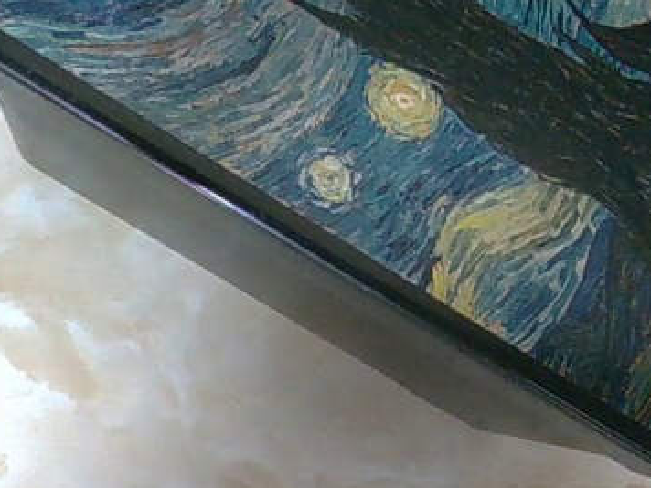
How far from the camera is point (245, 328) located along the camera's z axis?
8.14 inches

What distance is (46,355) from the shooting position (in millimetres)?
190

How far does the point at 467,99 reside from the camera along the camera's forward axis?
141 millimetres

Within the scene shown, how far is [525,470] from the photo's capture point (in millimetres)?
227

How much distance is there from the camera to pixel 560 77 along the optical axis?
148 millimetres

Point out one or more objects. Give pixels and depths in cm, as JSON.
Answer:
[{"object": "dark-blue painted box", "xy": [458, 99], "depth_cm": 14.0}]

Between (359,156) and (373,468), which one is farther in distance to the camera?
(373,468)

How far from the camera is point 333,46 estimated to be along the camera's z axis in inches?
5.27

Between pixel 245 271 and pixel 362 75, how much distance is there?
68 millimetres

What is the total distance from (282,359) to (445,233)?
89 millimetres

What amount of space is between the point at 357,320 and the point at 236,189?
0.051 metres

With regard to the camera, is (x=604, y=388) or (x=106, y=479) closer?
(x=604, y=388)

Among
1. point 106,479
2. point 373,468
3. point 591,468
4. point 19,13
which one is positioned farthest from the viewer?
point 591,468

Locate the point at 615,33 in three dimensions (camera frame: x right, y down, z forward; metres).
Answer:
(0.060, -0.044, 0.153)

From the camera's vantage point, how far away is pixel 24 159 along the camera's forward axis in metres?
0.195

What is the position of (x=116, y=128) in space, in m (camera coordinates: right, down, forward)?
(-0.035, -0.019, 0.120)

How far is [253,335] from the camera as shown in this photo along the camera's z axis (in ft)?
0.680

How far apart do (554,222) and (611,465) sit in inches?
5.16
